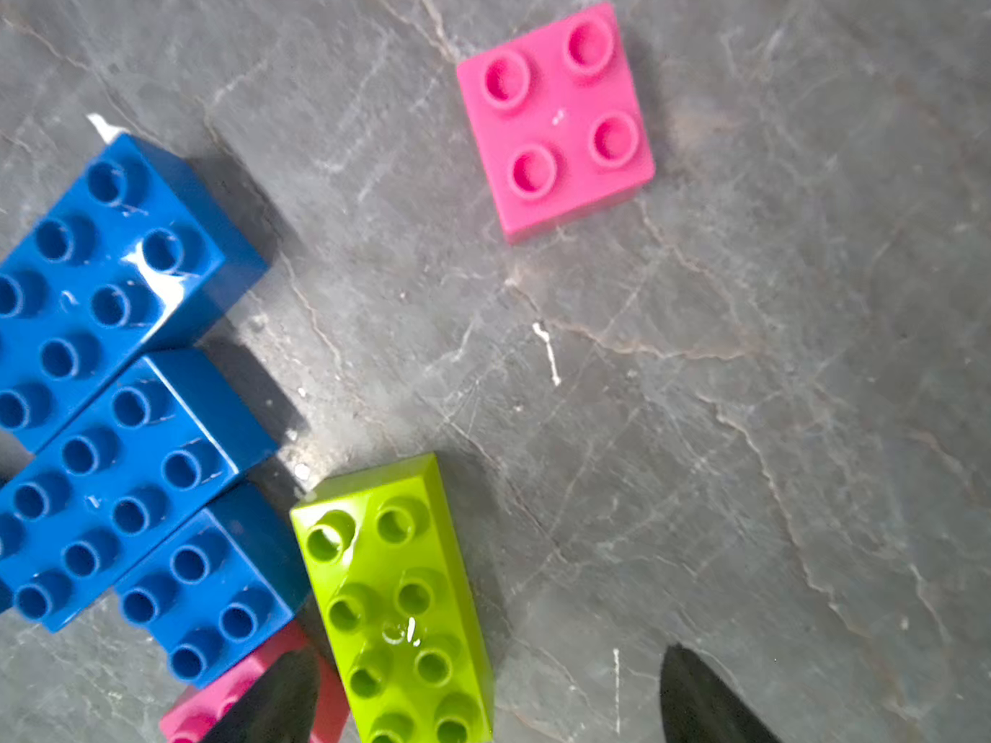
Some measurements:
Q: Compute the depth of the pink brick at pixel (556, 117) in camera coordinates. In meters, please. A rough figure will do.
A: about 0.10 m
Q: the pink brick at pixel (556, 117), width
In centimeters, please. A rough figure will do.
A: about 3 cm
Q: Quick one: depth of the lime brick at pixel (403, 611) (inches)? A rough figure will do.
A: about 4 in
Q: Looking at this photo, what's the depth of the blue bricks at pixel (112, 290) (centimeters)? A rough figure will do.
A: about 10 cm
